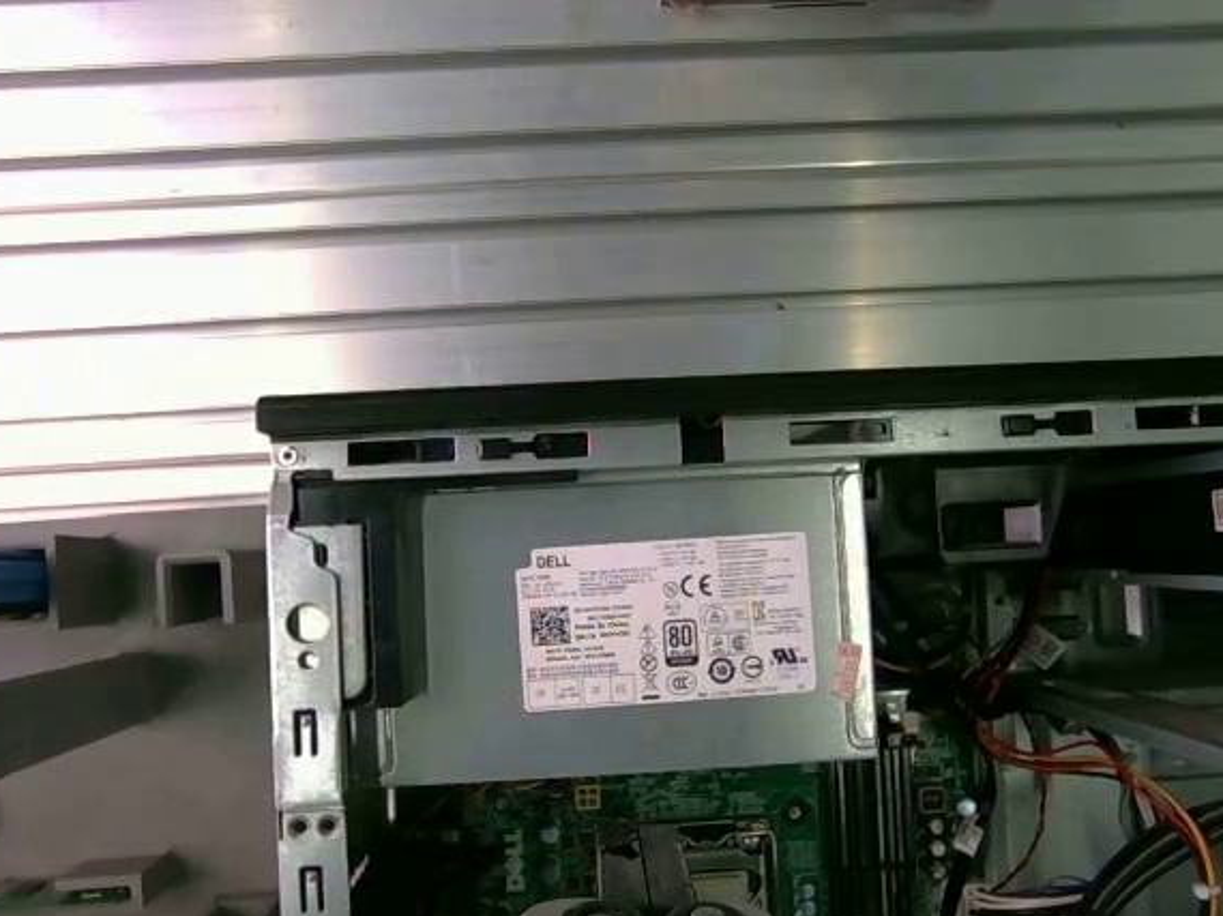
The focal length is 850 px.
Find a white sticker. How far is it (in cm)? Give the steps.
Pixel: (661, 621)
Edge pixels: (520, 631), (809, 611)
Apparent span = sqrt((809 - 520)^2 + (631 - 611)^2) = 290 px
Real span: about 7.6 cm
Depth = focal length * real span / apparent span = 850 * 7.6 / 290 = 22.3 cm
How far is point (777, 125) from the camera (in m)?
0.391
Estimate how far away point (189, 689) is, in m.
0.371
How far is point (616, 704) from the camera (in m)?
0.222
